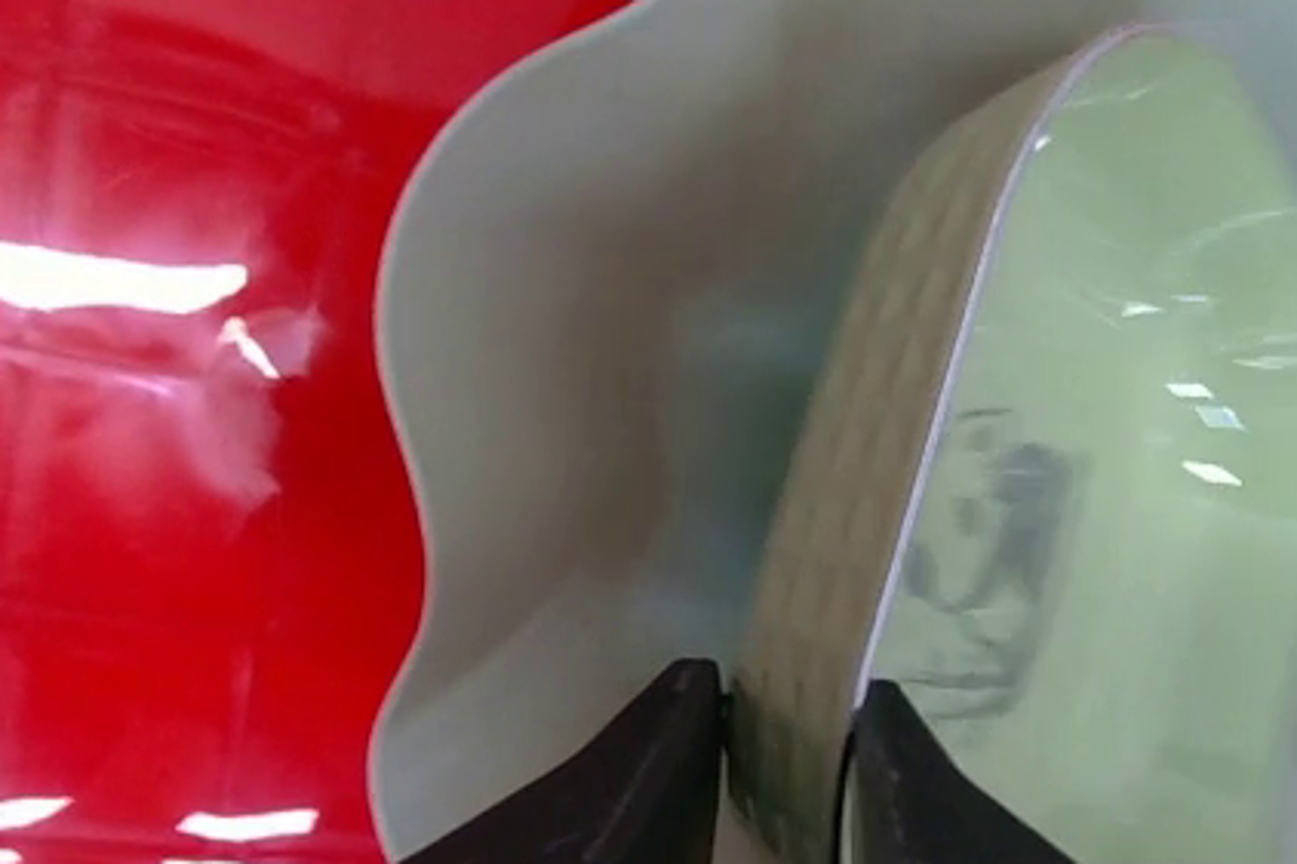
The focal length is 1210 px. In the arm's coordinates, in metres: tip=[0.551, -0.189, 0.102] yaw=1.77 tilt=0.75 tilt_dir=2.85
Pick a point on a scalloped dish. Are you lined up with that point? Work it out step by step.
Scalloped dish: pixel (625, 253)
Spot straight below the gripper: (777, 693)
Gap right in the picture ≈ -0.012 m
Gap up in the picture ≈ 0.053 m
Picture right, in the arm's axes = (cos(yaw), sin(yaw)) = (cos(1.77), sin(1.77)) = (-0.198, 0.980)
Picture up, in the arm's axes = (-sin(yaw), cos(yaw)) = (-0.980, -0.198)
Move = gap right * picture right + gap up * picture up = -0.012 * (-0.198, 0.980) + 0.053 * (-0.980, -0.198) = (-0.050, -0.022) m
New position = tip + move = (0.551, -0.189) + (-0.050, -0.022) = (0.501, -0.211) m
Distance to move = sqrt((-0.050)^2 + (-0.022)^2) = 0.055 m
Lined up (within 0.02 m)? 0.055 >= 0.02, so no
